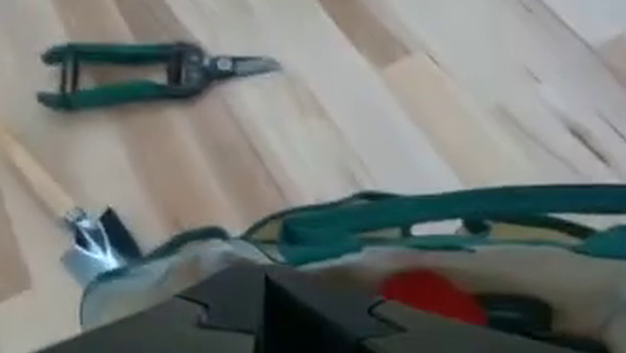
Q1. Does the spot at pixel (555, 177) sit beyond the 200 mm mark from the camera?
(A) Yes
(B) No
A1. (A) Yes

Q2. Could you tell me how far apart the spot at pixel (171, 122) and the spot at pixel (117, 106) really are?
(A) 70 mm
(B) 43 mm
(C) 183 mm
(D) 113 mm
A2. (B) 43 mm

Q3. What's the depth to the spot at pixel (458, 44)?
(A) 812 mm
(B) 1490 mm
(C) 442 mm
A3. (C) 442 mm

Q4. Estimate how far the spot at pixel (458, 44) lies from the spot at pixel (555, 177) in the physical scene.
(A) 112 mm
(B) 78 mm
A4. (A) 112 mm

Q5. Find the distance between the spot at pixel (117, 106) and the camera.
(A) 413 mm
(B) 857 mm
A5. (A) 413 mm

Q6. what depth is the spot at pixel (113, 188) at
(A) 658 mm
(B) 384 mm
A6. (B) 384 mm

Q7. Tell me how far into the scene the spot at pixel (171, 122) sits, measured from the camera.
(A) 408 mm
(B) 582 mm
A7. (A) 408 mm

